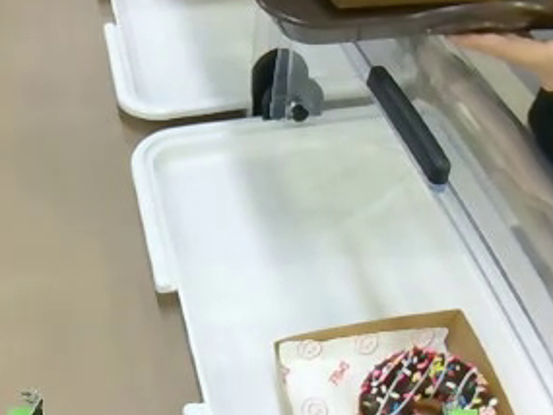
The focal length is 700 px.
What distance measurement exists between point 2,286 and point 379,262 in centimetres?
30.2

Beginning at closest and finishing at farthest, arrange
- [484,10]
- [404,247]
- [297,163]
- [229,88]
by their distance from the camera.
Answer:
1. [484,10]
2. [404,247]
3. [297,163]
4. [229,88]

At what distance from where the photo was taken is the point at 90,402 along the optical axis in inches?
18.09

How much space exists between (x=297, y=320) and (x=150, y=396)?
122mm

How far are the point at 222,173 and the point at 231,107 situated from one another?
82 mm

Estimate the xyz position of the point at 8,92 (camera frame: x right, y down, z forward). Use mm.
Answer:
(-283, -126, 707)

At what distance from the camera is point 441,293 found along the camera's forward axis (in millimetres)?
543

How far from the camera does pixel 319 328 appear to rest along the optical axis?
0.473 meters

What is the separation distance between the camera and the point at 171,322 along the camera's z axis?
513 millimetres

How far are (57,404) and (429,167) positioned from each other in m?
0.295

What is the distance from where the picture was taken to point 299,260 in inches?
21.83

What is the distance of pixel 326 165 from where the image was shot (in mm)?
637

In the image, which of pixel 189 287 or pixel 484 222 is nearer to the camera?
pixel 484 222

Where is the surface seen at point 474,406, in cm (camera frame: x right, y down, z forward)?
(13.0, 12.6, 43.2)

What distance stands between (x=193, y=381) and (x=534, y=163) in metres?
0.271

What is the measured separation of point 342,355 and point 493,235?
0.575 feet

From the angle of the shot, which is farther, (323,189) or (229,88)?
(229,88)

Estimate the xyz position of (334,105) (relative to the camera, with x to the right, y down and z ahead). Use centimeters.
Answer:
(5.8, -10.0, 68.8)

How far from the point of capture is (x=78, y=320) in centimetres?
50.7

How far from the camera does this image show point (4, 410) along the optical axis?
0.448 metres

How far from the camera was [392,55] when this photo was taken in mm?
460

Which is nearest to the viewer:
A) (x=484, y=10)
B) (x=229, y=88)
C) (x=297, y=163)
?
(x=484, y=10)
